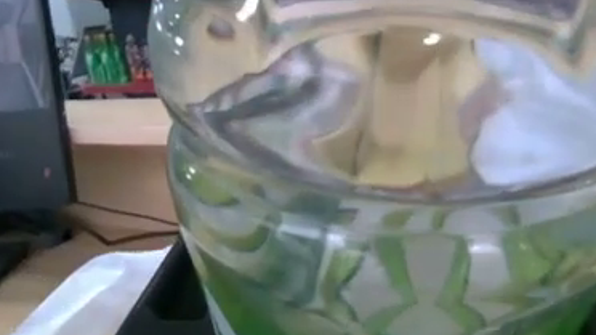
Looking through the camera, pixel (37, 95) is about 553 mm away.
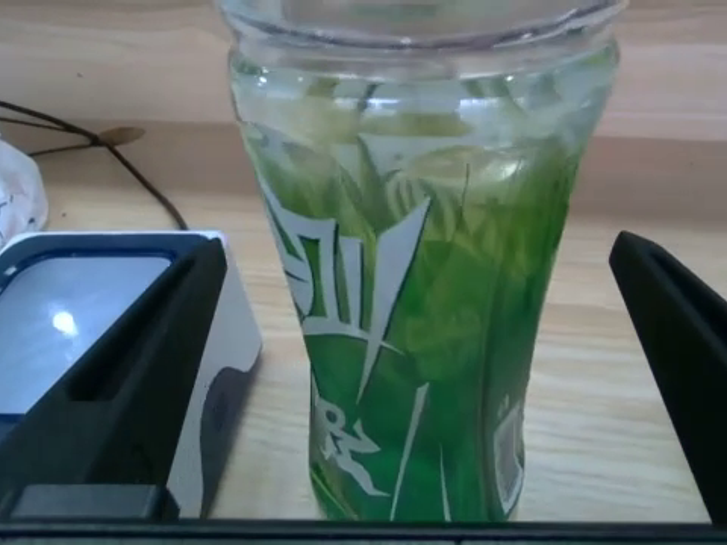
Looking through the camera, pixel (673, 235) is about 292 mm away.
